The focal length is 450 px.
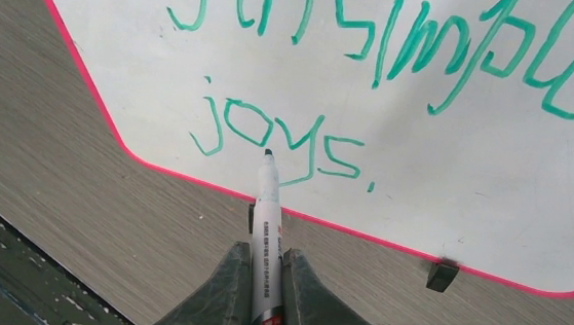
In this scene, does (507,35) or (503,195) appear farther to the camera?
(503,195)

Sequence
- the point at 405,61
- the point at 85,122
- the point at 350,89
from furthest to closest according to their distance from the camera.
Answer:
the point at 85,122 > the point at 350,89 > the point at 405,61

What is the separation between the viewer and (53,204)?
417 millimetres

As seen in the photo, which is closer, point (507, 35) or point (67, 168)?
point (507, 35)

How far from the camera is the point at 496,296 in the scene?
33.3 cm

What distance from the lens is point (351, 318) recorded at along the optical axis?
8.6cm

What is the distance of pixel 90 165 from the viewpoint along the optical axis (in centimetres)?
40.5

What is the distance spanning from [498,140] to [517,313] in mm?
187

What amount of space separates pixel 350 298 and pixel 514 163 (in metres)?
0.19

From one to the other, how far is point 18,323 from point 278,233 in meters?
0.42

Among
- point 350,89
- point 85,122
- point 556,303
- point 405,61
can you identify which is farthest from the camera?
point 85,122

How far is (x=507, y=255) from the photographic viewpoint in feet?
0.91

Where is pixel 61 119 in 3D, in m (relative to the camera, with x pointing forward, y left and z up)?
(0.409, 0.208, 0.039)

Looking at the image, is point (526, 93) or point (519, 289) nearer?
point (526, 93)

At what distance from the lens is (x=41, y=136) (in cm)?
41.5

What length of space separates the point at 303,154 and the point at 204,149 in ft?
0.26

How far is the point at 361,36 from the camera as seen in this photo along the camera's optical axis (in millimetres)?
198

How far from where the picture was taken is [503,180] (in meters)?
0.23

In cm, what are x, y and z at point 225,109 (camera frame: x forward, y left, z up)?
(27.3, 3.7, 3.2)

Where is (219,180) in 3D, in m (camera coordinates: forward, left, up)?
(0.340, 0.052, -0.014)

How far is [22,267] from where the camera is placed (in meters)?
0.43

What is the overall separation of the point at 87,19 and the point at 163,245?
208 mm

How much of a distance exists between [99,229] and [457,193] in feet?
1.04
